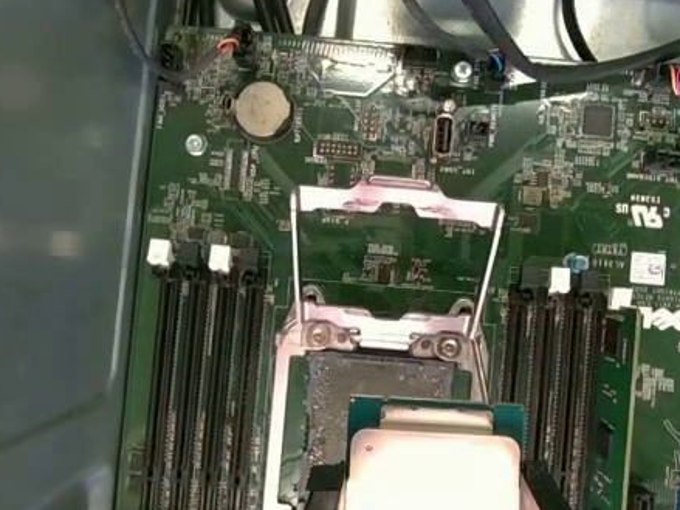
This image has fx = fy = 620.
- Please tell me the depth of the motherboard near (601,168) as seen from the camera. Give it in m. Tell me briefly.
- In camera coordinates, the motherboard near (601,168) has a depth of 0.218 m.
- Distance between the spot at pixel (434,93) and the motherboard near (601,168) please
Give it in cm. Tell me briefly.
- The Euclidean distance from the spot at pixel (434,93) to the motherboard near (601,168) measures 6.7 cm.
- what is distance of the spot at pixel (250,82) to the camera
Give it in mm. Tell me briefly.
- Seen from the camera, the spot at pixel (250,82) lies at a depth of 224 mm.
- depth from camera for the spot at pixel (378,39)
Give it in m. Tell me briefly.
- Along the camera's viewing axis, the spot at pixel (378,39) is 0.238 m out.
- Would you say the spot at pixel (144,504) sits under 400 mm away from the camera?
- yes
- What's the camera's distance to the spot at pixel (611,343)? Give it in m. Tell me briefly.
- In this image, the depth of the spot at pixel (611,343) is roughly 0.200 m.
